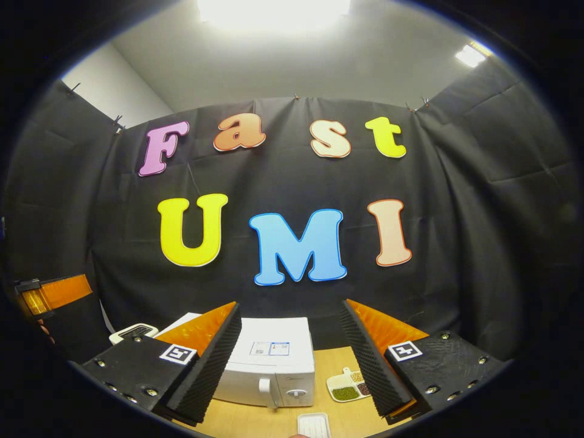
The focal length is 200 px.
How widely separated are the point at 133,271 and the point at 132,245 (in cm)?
12.8

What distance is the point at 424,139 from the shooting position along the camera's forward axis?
77.5cm

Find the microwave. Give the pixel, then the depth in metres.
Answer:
(271, 362), 0.299 metres

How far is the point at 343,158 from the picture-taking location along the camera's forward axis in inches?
30.17

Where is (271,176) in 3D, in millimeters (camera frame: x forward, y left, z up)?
(736, 78, 189)

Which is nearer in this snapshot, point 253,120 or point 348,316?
point 348,316

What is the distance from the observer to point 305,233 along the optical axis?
708mm

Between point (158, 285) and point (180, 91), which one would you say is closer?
point (158, 285)

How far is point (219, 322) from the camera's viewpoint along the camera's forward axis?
0.361 feet

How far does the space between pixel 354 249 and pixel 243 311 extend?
499 mm

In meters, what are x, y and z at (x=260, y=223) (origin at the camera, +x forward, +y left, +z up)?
(0.703, 0.114, -0.019)

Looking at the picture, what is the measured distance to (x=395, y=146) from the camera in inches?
30.84

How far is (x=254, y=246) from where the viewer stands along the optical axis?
2.261 ft

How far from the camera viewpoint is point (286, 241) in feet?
2.30

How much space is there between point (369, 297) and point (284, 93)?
2.12 meters

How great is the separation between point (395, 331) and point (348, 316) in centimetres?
4.3

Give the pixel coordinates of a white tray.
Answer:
[314, 426]

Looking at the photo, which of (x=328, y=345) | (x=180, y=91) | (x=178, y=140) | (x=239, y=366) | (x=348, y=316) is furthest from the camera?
(x=180, y=91)

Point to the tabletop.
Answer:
[256,419]

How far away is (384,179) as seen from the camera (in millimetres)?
752
